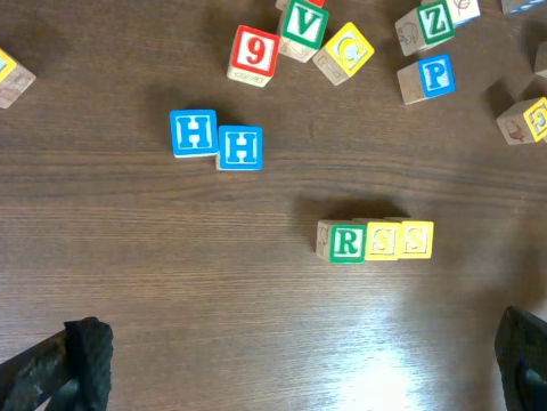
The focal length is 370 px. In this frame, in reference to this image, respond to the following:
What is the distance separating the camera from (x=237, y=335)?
0.303 m

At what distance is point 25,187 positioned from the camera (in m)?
0.262

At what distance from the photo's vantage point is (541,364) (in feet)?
0.236

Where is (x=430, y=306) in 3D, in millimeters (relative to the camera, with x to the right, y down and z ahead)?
(149, 96, 343)

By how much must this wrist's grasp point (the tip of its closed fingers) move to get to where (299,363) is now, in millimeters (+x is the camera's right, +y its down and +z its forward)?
(18, 102, 222)

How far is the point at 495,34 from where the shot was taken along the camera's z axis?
0.341 meters

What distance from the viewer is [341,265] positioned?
31.9cm

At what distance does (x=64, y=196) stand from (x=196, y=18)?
0.162m

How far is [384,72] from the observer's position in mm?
317

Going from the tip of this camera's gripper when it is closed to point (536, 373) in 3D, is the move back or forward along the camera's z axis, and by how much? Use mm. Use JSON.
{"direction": "back", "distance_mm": 20}

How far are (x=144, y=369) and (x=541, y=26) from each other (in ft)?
1.578

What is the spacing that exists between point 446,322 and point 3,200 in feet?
1.247

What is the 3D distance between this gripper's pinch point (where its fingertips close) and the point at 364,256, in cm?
20.7

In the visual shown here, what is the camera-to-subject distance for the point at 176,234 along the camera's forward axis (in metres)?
0.287

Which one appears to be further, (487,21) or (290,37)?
(487,21)

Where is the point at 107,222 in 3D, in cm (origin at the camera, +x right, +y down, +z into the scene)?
(-12.0, 1.2, 27.5)

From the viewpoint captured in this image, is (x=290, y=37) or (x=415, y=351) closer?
(x=290, y=37)

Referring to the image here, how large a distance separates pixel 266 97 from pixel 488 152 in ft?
0.731

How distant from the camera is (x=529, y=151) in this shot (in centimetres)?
35.7

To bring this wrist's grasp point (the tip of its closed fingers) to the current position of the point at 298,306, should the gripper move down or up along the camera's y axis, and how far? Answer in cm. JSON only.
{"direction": "down", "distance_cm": 5.2}

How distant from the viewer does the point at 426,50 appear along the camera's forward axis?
0.325 meters

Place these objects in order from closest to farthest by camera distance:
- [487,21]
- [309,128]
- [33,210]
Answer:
[33,210] → [309,128] → [487,21]

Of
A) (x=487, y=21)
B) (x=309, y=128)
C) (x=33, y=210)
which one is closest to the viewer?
(x=33, y=210)

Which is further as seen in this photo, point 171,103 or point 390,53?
point 390,53

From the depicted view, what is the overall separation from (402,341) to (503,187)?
18.0 centimetres

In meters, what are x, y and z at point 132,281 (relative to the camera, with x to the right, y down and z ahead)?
(-0.105, 0.057, 0.282)

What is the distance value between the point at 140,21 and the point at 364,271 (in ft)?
0.872
